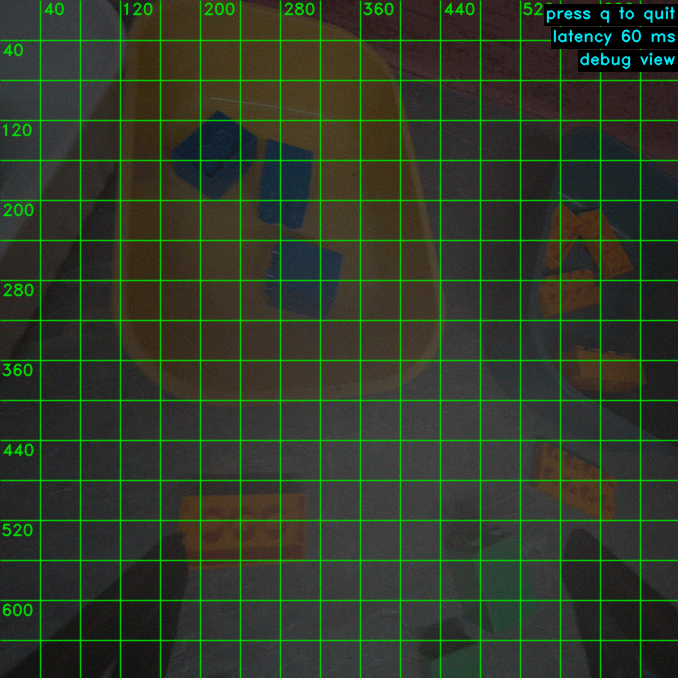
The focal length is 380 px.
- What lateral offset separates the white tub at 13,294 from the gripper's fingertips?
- It's 16.4 cm left.
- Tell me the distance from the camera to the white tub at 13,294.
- Approximately 17.5 cm.
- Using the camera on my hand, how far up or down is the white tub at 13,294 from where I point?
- Just 2.5 cm up.
